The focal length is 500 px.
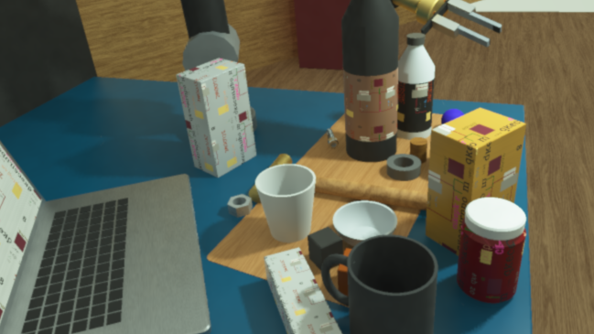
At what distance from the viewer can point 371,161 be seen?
84.9 centimetres

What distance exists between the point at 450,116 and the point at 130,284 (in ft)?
1.962

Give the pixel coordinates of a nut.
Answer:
(240, 205)

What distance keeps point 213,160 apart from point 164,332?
337mm

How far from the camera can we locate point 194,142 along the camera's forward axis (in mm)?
849

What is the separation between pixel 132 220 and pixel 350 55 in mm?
413

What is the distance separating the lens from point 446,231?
64.2 cm

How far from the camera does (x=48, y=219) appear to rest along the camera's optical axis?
760 mm

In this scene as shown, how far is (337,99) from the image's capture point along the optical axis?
1.090 meters

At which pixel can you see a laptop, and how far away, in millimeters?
[29, 257], 684 millimeters

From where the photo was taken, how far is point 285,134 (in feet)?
3.163

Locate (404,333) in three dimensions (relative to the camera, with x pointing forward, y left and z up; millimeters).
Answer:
(486, -102, -158)

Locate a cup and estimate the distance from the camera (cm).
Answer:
(287, 209), 64.7 cm

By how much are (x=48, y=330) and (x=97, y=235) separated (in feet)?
0.555

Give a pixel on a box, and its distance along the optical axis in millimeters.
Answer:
(469, 169), 571 millimeters

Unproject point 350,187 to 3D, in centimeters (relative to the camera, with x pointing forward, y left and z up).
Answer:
(75.0, -7.9, -2.9)

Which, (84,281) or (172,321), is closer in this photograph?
(172,321)

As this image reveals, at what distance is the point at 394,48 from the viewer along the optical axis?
2.501 feet

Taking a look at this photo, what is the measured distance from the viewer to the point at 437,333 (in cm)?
54.3
